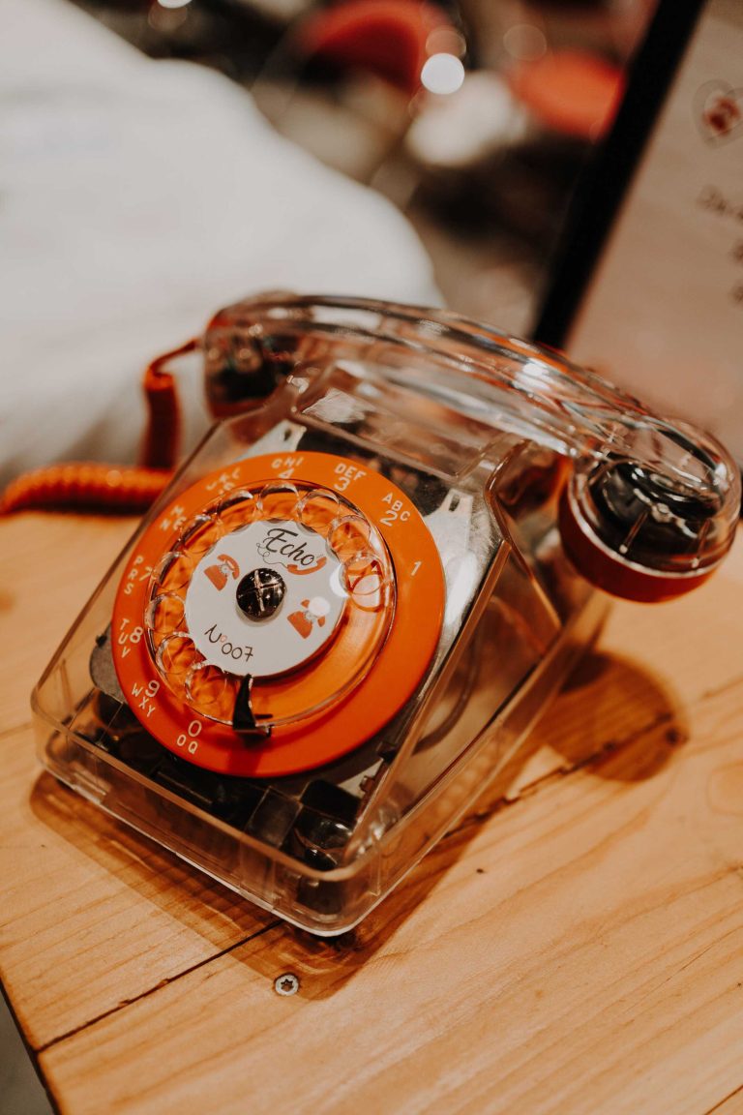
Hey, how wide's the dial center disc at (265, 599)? 5 cm
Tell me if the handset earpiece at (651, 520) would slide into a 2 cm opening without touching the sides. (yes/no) no
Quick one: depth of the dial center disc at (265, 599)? 38 cm
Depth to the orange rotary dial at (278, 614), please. 38 cm
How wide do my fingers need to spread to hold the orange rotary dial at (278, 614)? 11 cm
